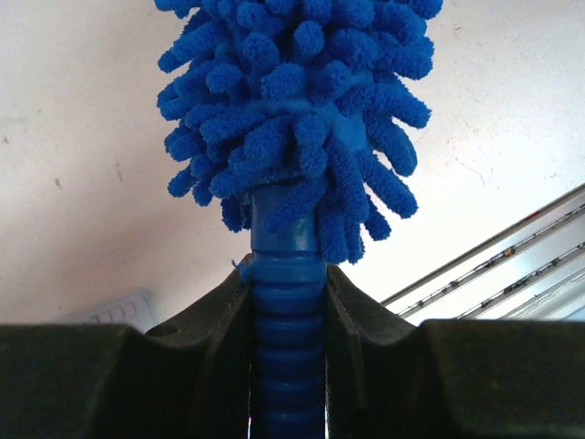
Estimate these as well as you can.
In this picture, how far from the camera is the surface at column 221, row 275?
roughly 32.2 centimeters
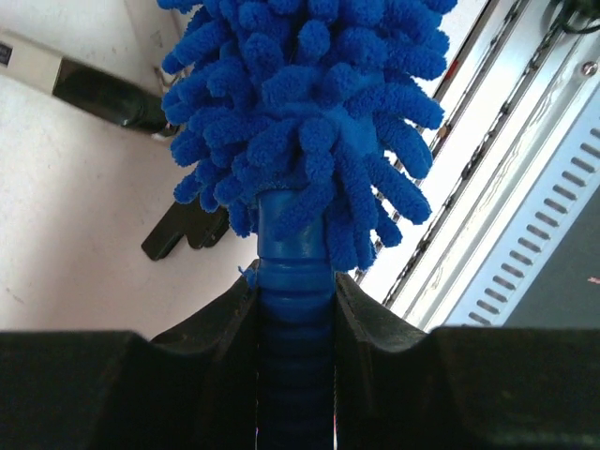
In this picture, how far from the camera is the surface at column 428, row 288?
roughly 27.9 centimeters
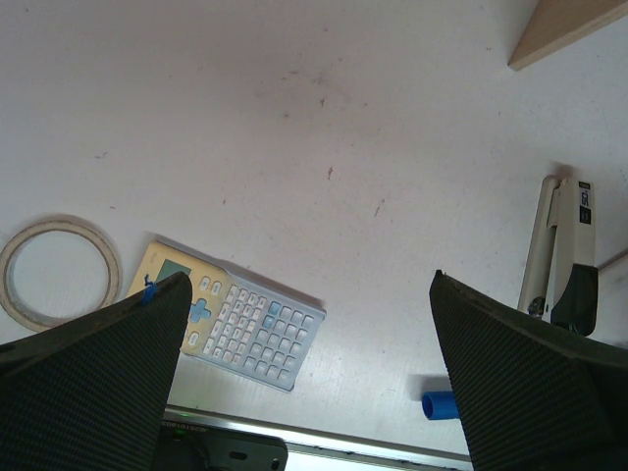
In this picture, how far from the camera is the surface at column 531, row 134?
roughly 38.0 centimeters
